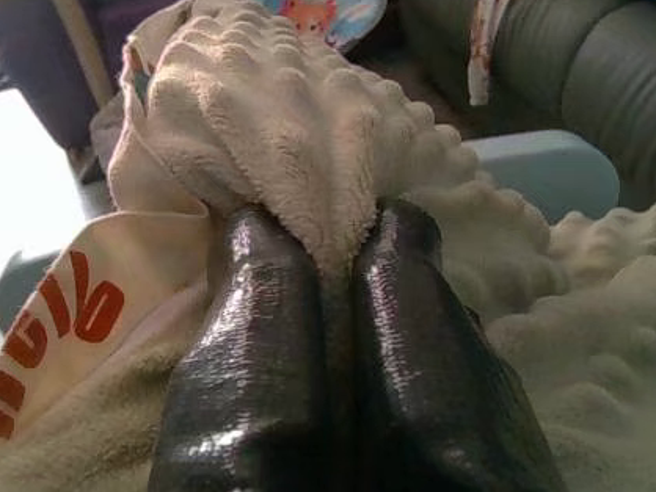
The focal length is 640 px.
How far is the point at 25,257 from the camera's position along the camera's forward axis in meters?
0.341

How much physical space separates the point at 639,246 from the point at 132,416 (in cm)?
12.4

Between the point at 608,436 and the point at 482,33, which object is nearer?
the point at 608,436

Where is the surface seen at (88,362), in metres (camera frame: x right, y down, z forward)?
(-0.039, 0.019, 0.104)

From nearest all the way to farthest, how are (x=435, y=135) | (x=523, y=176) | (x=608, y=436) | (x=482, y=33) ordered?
(x=608, y=436)
(x=435, y=135)
(x=523, y=176)
(x=482, y=33)

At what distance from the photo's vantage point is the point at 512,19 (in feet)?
3.370

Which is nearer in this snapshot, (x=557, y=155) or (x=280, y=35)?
(x=280, y=35)

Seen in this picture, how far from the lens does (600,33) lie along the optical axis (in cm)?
89.8

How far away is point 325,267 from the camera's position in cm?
7.9

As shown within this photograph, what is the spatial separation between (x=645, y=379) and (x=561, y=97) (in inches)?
37.08

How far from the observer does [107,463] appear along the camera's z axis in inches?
3.07

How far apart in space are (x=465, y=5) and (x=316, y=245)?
3.765 ft

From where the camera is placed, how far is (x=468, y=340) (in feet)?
0.215

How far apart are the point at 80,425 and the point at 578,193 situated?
0.354 meters

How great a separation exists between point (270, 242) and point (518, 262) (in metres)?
0.061

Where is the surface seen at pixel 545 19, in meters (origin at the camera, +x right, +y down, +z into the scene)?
(0.328, -0.344, 0.973)

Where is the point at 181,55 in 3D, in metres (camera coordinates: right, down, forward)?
(-0.035, -0.045, 0.148)

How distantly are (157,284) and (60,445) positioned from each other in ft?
0.129

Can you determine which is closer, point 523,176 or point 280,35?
point 280,35

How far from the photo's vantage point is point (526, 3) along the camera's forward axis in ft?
3.299

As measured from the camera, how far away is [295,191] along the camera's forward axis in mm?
85

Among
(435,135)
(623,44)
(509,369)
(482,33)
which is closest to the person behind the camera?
(509,369)

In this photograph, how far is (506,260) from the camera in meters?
0.120
